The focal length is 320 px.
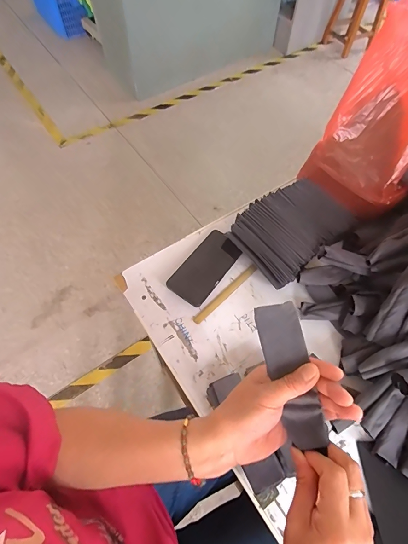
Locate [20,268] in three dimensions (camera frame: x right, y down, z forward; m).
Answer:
(-0.877, -0.017, 1.517)

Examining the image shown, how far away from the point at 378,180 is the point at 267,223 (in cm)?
21.6

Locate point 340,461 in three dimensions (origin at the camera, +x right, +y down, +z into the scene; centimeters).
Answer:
(12.2, 16.9, 28.1)

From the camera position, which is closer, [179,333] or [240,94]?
[179,333]

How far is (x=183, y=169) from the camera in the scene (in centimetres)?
186.2

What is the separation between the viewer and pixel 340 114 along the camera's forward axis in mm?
586

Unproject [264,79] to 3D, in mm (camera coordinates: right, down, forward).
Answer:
(435, -1391, 2290)

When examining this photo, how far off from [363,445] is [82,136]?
2.103 metres

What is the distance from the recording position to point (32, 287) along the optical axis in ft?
4.689

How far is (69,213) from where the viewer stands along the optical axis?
1.739 metres

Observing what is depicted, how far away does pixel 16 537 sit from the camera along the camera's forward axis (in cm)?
22.6

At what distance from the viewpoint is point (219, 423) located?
30.8 centimetres

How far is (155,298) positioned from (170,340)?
8.5cm

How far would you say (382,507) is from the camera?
445mm

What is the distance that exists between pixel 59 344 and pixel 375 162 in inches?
51.01

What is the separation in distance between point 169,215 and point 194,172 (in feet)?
0.958

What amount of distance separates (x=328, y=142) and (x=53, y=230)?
1.466 m

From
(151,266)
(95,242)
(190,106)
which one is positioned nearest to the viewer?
(151,266)

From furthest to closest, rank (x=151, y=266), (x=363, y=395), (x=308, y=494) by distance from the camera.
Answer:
(x=151, y=266) → (x=363, y=395) → (x=308, y=494)

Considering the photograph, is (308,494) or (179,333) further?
(179,333)

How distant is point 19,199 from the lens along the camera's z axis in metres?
1.786

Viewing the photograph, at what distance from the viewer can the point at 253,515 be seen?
1.615ft

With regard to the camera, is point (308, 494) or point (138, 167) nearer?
point (308, 494)
